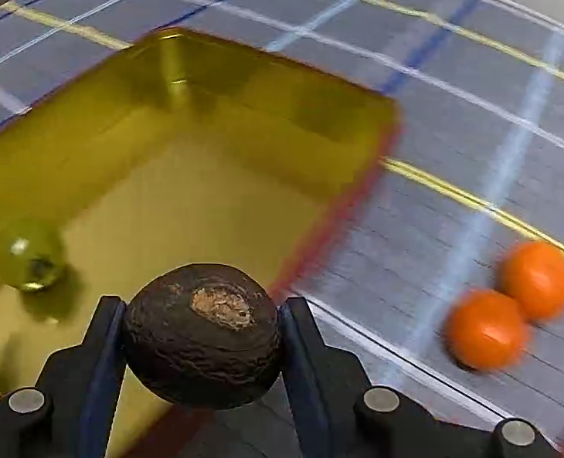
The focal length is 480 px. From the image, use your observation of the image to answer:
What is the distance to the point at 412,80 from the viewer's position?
1.142 ft

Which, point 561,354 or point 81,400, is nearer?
point 81,400

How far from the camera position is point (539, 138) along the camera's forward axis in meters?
0.310

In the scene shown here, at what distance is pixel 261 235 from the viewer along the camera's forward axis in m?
0.250

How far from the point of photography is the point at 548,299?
19.9cm

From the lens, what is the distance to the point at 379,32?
0.397m

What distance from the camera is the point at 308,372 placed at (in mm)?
91

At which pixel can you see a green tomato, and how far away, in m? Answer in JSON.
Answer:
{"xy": [33, 255], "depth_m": 0.200}

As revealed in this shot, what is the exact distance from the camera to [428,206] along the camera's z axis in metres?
0.267

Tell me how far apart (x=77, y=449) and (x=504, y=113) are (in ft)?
1.151

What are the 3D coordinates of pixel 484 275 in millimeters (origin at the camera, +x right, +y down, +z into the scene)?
(109, 26, 238)

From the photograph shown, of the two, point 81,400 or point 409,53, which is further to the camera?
point 409,53

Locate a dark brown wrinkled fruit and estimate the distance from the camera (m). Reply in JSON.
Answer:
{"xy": [202, 336], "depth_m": 0.104}

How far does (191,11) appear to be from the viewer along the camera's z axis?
422 mm

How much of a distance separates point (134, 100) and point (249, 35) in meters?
0.136

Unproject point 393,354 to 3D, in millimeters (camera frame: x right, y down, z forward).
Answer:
(52, 58, 210)

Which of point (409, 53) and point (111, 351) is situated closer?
point (111, 351)

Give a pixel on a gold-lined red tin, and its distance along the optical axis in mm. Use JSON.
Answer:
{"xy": [205, 96], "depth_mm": 322}

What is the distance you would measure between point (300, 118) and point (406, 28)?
18.8 centimetres

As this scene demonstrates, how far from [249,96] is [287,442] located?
8.55 inches
